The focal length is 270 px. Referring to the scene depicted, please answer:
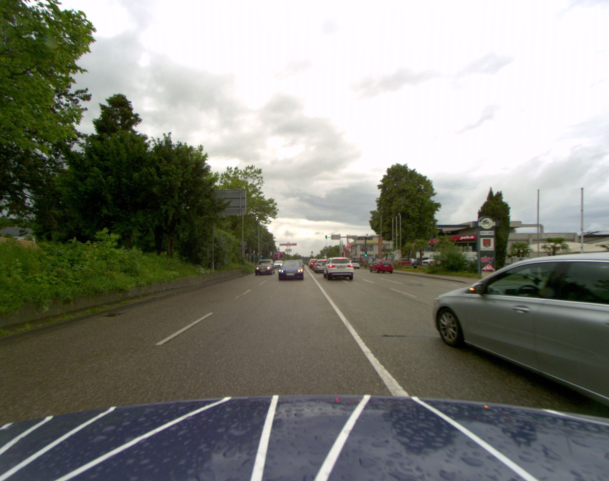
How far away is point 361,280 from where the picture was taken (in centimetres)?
1930

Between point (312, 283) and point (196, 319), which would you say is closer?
point (196, 319)

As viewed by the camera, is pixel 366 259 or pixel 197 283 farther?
pixel 366 259

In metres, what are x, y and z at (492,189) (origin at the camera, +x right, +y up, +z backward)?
(15.99, 4.23, -25.63)

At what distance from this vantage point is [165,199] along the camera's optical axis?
14512mm

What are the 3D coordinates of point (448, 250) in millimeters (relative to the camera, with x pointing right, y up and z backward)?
(12697, -952, -25794)

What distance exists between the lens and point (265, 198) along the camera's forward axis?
31777 millimetres

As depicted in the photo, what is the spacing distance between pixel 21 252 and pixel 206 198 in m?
10.5

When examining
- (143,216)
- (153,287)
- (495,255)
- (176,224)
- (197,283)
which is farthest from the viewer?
(495,255)

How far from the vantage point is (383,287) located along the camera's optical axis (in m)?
15.1

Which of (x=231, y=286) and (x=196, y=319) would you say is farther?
(x=231, y=286)

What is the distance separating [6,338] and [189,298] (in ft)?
21.1

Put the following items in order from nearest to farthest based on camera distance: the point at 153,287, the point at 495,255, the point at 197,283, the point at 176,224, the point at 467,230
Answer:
the point at 153,287 < the point at 197,283 < the point at 176,224 < the point at 495,255 < the point at 467,230

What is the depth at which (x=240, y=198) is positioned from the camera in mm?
21124

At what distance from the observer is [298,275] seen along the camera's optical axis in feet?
66.9

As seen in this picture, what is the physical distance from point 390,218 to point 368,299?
39843 mm

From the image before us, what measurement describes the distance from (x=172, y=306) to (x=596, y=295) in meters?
10.3

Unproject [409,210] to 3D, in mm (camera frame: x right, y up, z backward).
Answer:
(16768, 4682, -46730)

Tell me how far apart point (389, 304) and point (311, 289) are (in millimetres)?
5098

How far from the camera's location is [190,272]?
16151 mm

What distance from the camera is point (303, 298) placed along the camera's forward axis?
1111 centimetres

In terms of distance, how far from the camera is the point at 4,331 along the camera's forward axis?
16.8 feet

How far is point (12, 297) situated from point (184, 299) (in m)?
5.87
